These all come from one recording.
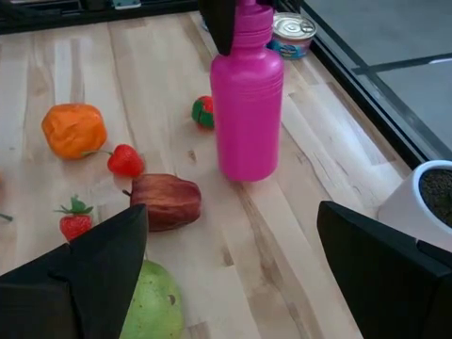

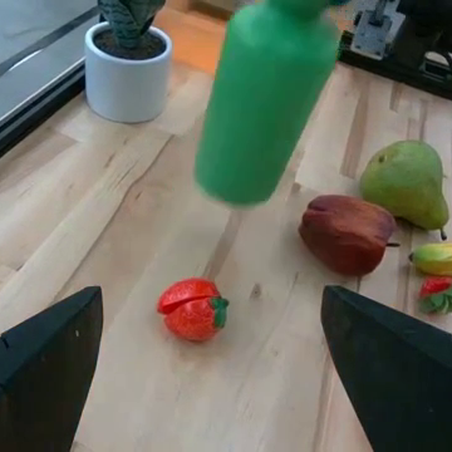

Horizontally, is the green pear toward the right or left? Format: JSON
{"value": "right"}
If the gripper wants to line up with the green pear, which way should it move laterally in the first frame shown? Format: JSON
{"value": "left"}
